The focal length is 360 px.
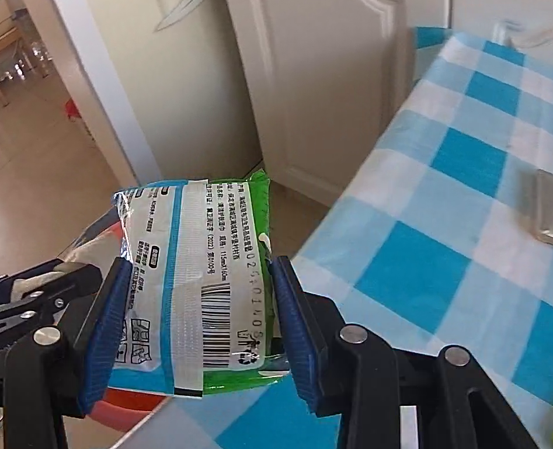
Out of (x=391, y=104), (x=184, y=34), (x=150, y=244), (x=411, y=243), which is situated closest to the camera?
(x=150, y=244)

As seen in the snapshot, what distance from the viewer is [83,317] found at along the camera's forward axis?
3.22 inches

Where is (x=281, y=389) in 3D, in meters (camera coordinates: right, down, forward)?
(0.006, 0.085, 0.172)

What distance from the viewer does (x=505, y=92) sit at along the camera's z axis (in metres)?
0.291

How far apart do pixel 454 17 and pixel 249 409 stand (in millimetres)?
467

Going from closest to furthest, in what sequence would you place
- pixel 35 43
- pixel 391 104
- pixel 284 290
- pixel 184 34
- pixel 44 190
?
pixel 284 290 → pixel 391 104 → pixel 184 34 → pixel 44 190 → pixel 35 43

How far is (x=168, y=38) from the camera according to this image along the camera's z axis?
605 mm

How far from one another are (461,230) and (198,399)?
18.6cm

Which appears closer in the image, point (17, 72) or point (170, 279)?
point (170, 279)

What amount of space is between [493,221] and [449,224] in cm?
3.5

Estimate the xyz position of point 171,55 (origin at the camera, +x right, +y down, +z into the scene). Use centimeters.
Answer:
(-20.1, -33.3, 63.2)

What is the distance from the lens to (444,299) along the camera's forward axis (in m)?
0.190

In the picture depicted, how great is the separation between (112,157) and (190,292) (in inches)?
29.47

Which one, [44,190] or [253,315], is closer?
[253,315]

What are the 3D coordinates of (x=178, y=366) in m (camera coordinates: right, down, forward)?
(-0.029, 0.046, 0.104)

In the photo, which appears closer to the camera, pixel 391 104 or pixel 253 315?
pixel 253 315

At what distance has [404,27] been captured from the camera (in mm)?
418

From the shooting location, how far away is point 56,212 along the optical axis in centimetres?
111.4

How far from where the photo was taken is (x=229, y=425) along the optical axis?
0.162 metres

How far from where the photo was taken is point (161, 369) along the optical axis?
103 mm

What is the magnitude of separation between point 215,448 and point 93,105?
0.623m

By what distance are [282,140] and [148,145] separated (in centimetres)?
29.6

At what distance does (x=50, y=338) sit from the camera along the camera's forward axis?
0.228ft
